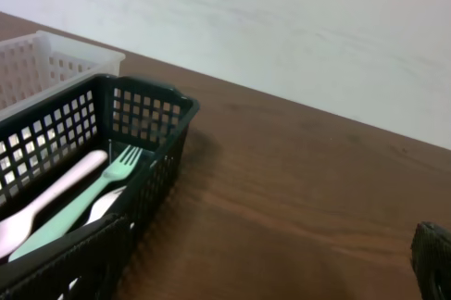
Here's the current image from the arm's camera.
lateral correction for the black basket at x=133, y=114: Left.
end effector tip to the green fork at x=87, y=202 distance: 25.3 cm.
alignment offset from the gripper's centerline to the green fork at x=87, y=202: Left by 17.1 cm; down by 10.5 cm.
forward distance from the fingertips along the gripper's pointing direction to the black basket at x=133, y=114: 25.9 cm.
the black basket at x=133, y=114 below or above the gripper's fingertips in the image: Above.
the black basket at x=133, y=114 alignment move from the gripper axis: Left by 16.2 cm; down by 5.7 cm.
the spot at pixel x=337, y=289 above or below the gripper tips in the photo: Below.
